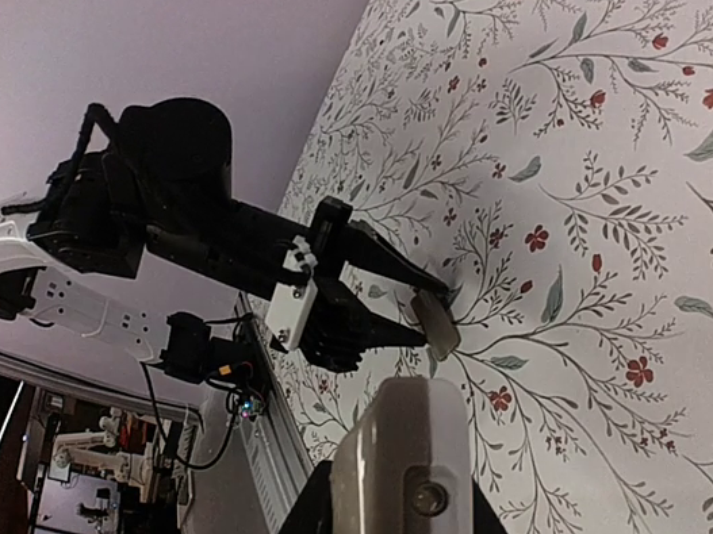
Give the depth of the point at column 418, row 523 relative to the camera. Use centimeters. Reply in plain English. The point at column 418, row 523 sits about 5.7cm away.
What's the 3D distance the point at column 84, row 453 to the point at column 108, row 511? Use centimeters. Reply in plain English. Around 287.0cm, point to point.
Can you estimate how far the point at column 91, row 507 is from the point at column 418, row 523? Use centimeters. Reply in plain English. Looks like 449.4cm.
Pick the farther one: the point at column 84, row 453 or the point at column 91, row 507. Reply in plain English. I think the point at column 91, row 507.
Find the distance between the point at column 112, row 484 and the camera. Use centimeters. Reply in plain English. The point at column 112, row 484 sits about 367.3cm away.
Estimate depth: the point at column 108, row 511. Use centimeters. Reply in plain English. The point at column 108, row 511 sits about 323.7cm away.
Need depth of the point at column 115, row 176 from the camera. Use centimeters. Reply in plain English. I'd estimate 23.3cm.
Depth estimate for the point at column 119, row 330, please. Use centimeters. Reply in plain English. About 51.8cm from the camera.
